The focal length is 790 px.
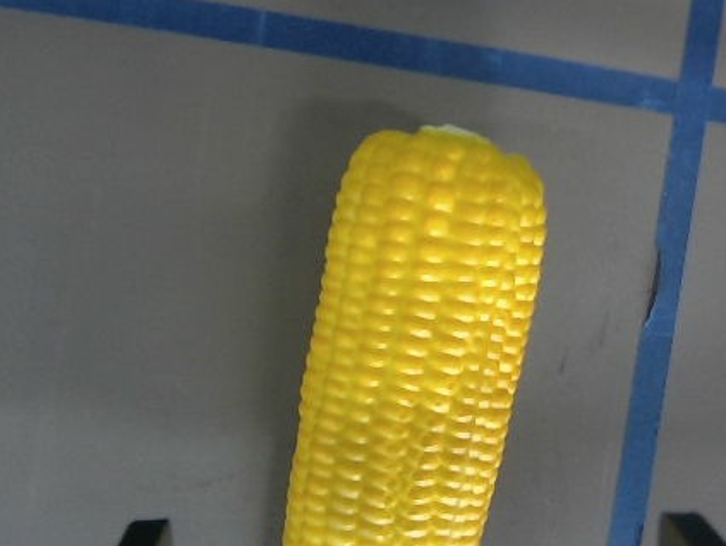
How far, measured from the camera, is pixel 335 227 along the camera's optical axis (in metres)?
0.18

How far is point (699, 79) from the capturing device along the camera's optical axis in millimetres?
220

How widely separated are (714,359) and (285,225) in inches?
4.99

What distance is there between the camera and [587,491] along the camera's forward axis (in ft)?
0.74

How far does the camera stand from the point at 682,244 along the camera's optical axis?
0.734 ft

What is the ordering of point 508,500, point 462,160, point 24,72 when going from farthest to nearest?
point 508,500 → point 24,72 → point 462,160

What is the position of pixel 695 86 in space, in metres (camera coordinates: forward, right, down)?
(0.220, 0.092, -0.052)

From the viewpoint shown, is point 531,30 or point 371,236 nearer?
point 371,236

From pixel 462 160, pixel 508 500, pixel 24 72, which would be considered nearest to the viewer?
pixel 462 160

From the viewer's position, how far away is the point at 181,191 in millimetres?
208

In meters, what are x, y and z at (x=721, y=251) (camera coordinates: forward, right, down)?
(0.225, 0.101, -0.006)

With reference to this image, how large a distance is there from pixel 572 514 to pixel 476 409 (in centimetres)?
7.1

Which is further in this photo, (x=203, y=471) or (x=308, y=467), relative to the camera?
(x=203, y=471)

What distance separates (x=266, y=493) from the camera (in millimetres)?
217

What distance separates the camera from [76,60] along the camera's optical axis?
0.20m

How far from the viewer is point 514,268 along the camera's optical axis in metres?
0.17

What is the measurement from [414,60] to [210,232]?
7.1 cm

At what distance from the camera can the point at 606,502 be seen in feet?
0.74

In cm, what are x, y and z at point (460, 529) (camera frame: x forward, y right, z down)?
(18.2, 2.2, 5.8)

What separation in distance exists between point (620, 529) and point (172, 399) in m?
0.13

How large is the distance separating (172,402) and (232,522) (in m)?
0.04

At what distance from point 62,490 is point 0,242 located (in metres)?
0.07
